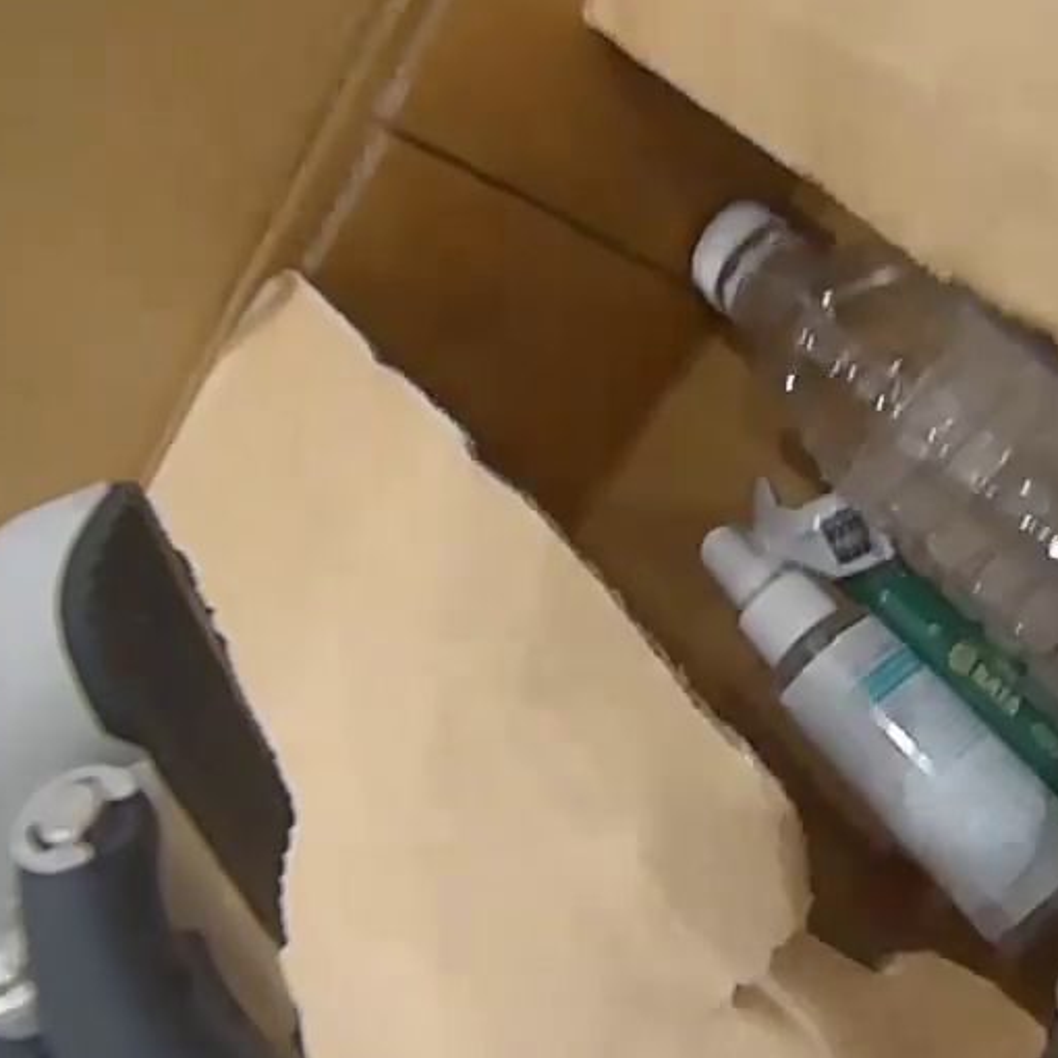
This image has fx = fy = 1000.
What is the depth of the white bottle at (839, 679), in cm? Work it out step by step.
Actual span ≈ 12.6 cm
Edge pixels: (705, 541), (1050, 897)
Apparent span = √((1050 - 705)² + (897 - 541)²) = 496 px
Distance = focal length × actual span / apparent span = 1000 × 12.6 / 496 = 25.4 cm
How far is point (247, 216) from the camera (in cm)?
19.5
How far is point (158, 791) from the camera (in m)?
0.080
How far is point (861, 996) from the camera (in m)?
0.142
